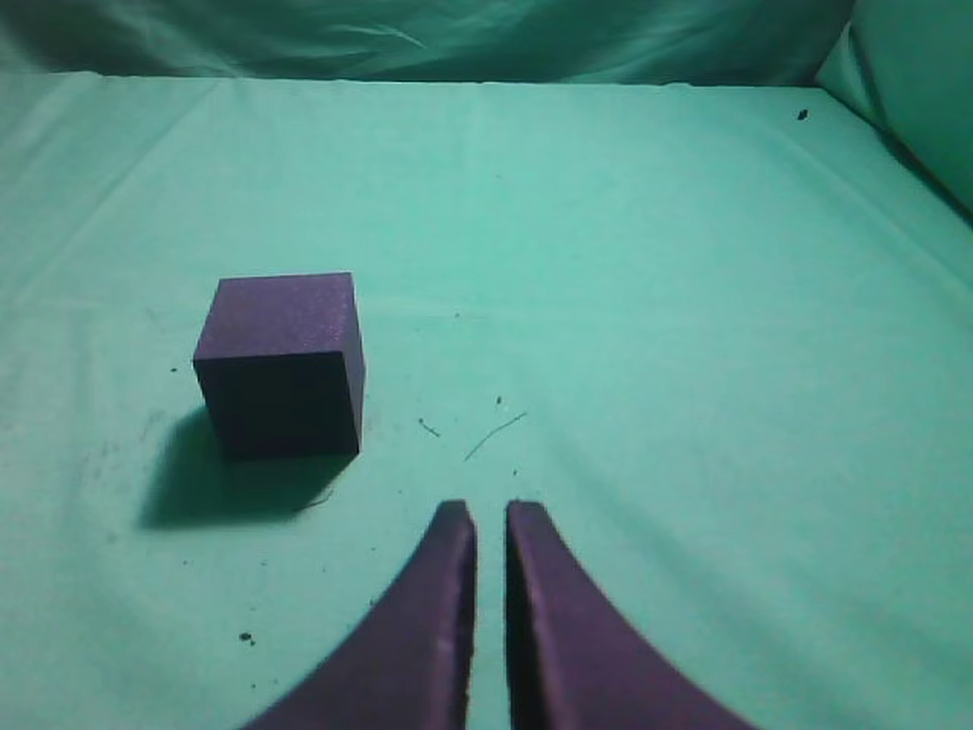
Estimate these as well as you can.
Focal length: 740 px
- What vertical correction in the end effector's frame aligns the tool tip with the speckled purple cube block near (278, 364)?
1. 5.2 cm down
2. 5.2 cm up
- 1.
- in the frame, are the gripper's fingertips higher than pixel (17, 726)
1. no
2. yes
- 2.
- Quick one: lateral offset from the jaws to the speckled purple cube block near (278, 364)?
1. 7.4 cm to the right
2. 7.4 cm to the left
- 2.
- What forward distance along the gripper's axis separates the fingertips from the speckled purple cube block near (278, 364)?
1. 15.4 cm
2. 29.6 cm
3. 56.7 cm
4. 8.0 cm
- 1.
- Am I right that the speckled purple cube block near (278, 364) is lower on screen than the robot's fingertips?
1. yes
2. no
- 2.
